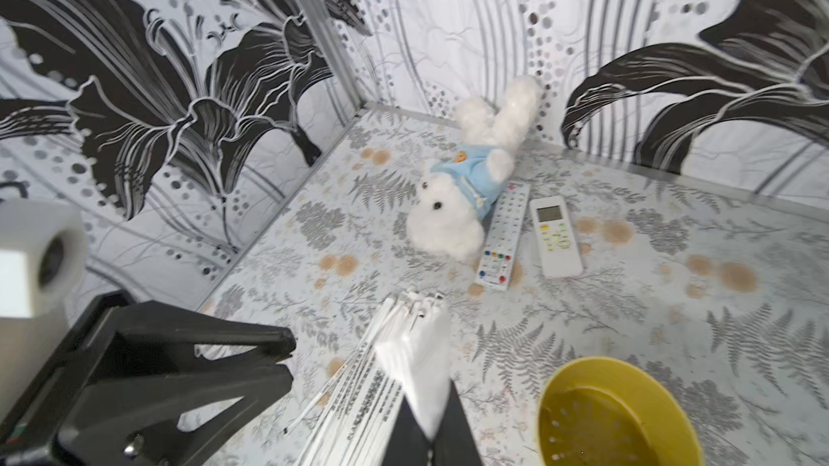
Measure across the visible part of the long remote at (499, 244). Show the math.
Physical size ~ 17.3 cm
Endpoints: (490, 287), (514, 182)
Size in the image = sqrt((514 - 490)**2 + (287 - 182)**2) = 108 px
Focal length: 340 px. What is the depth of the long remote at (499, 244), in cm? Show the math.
Depth = focal length * physical size / size in the image = 340 * 17.3 / 108 = 54.5 cm
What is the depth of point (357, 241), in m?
0.616
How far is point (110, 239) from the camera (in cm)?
55.1
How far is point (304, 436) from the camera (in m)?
0.460
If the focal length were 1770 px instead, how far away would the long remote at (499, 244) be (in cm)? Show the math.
Depth = focal length * physical size / size in the image = 1770 * 17.3 / 108 = 283.5 cm
